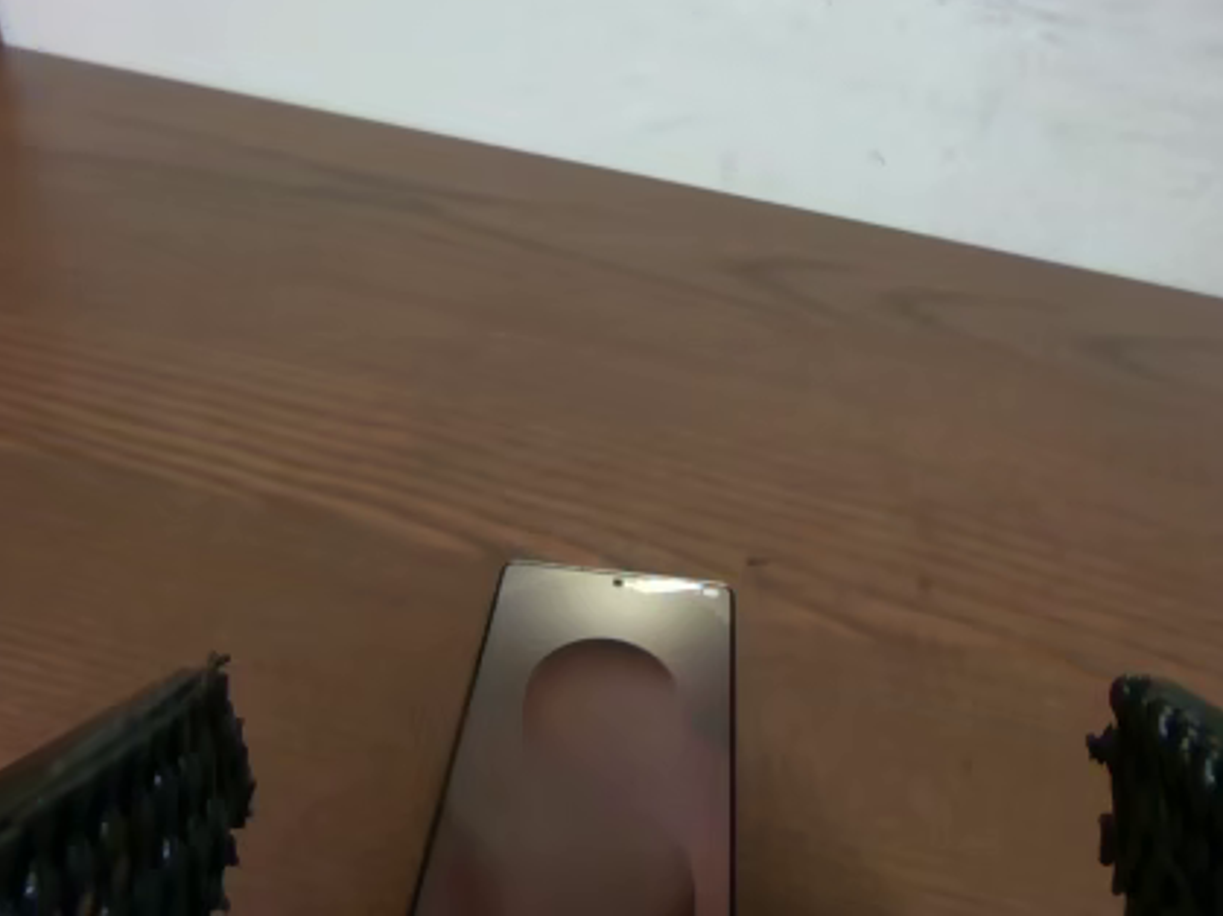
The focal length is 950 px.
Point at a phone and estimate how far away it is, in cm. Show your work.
Position in the image: (591, 800)
Opposite edges: (459, 739), (731, 739)
Size in pixels = 731 - 459 = 272 px
True size ≈ 7.8 cm
Distance from the camera = focal length * true size / size in pixels = 950 * 7.8 / 272 = 27.2 cm
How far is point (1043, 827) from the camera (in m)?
0.271
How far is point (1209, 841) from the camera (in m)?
0.078
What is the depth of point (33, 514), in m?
0.303
